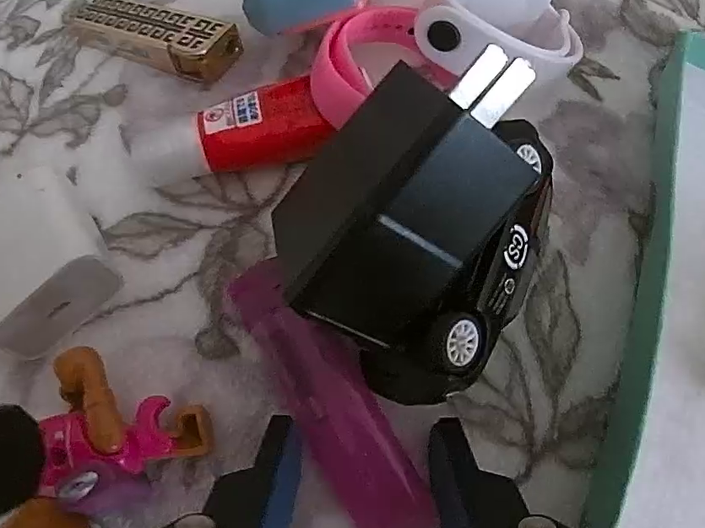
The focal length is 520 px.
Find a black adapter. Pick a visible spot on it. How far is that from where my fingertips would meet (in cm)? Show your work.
Where the fingertips would meet: at (362, 436), depth ≈ 12.9 cm
Black adapter: at (408, 234), depth ≈ 9.8 cm
Forward = object depth − fingertip depth = 9.8 − 12.9 = -3.1 cm
Right of the fingertips ≈ 0.8 cm
Down from the fingertips ≈ -4.8 cm
Total distance = √(forward² + right² + down²) = √((-3.1)² + 0.8² + (-4.8)²) = 5.8 cm
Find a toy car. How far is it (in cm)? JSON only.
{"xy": [445, 348], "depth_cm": 10.6}
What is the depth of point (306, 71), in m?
0.172
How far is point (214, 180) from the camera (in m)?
0.157
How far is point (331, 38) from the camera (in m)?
0.134
